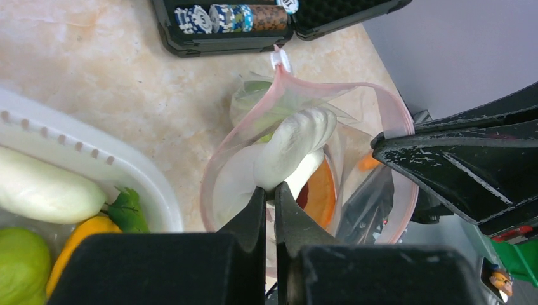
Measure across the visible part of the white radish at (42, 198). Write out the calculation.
Real span ≈ 5.3 cm
Endpoints: (35, 219), (55, 166)
Apparent span = √((55 − 35)² + (219 − 166)²) = 57 px
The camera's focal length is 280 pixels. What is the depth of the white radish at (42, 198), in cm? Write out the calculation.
Depth = focal length × real span / apparent span = 280 × 5.3 / 57 = 26.0 cm
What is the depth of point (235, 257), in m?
0.04
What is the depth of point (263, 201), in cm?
11.5
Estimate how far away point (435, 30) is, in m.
0.61
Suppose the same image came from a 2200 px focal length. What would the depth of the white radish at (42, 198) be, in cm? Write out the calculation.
Depth = focal length × real span / apparent span = 2200 × 5.3 / 57 = 204.6 cm
